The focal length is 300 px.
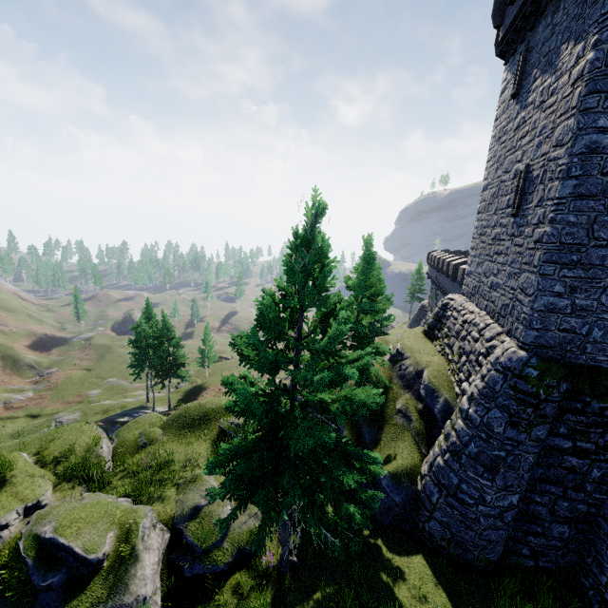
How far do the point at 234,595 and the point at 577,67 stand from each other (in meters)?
20.3

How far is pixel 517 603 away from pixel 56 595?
558 inches

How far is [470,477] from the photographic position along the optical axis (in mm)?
10891

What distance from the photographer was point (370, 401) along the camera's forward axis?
333 inches

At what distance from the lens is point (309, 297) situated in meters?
8.10

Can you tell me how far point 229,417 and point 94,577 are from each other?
871 cm

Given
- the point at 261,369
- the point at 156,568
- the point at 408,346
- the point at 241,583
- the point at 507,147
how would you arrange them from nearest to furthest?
1. the point at 261,369
2. the point at 156,568
3. the point at 241,583
4. the point at 507,147
5. the point at 408,346

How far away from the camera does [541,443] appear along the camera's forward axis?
10.6 m

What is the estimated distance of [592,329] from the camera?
1013cm

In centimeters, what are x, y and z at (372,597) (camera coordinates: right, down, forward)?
(224, 951, 987)

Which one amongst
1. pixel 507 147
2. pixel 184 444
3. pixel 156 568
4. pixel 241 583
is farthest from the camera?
pixel 184 444

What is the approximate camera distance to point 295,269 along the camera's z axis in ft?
25.6

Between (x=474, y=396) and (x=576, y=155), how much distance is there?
862 centimetres

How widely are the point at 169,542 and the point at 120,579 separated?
2.45 m

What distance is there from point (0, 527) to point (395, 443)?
50.1 feet

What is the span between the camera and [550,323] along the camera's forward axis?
34.1ft

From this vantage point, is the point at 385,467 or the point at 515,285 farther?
the point at 385,467

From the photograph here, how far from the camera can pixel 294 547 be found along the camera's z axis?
463 inches

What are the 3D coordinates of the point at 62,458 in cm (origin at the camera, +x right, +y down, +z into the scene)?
(-1135, 725, 1427)

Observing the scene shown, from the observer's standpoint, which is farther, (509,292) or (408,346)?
(408,346)

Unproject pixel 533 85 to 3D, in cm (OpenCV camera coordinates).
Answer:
(956, -908, 1266)

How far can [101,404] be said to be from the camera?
45625 mm
